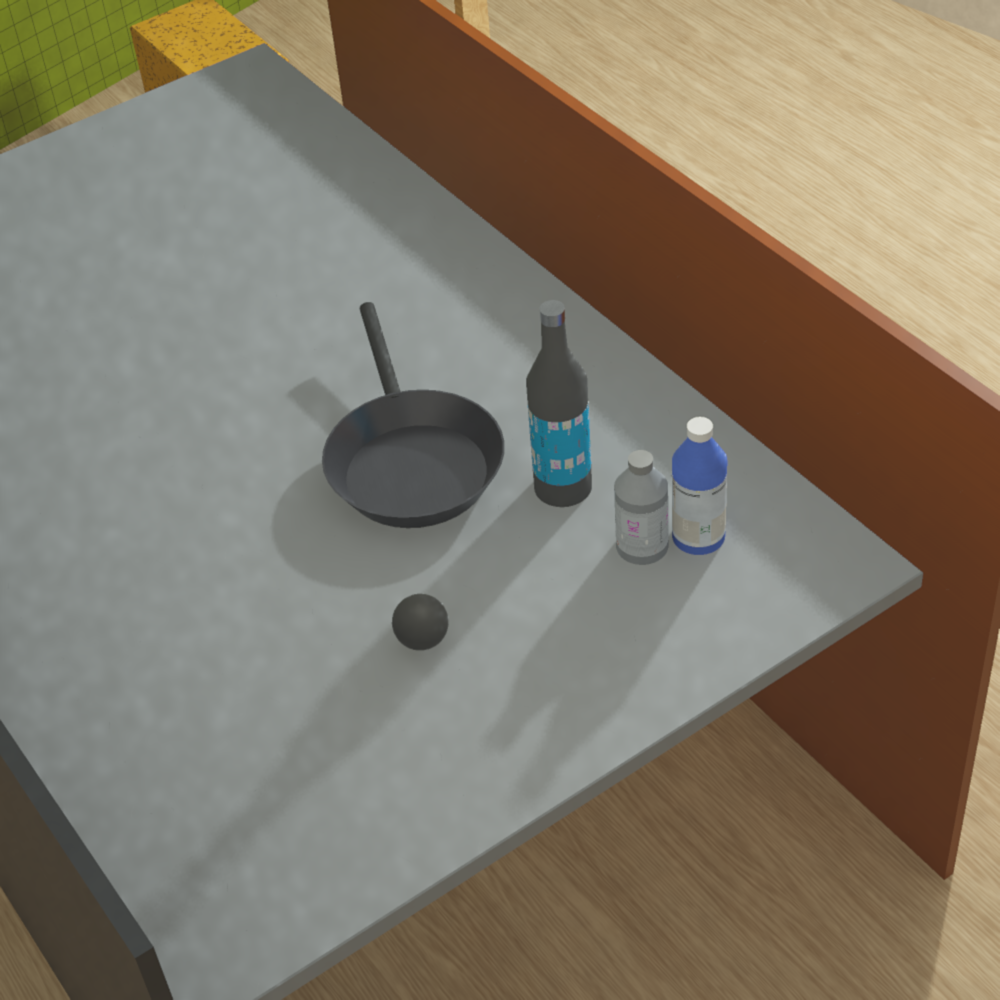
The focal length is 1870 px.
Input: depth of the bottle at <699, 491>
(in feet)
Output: 7.4 ft
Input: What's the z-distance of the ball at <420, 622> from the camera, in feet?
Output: 7.2 ft
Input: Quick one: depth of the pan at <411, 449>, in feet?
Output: 8.2 ft
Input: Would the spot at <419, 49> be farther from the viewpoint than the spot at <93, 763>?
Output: yes
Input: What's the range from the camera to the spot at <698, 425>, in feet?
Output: 7.3 ft
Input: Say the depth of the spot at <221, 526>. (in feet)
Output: 8.0 ft
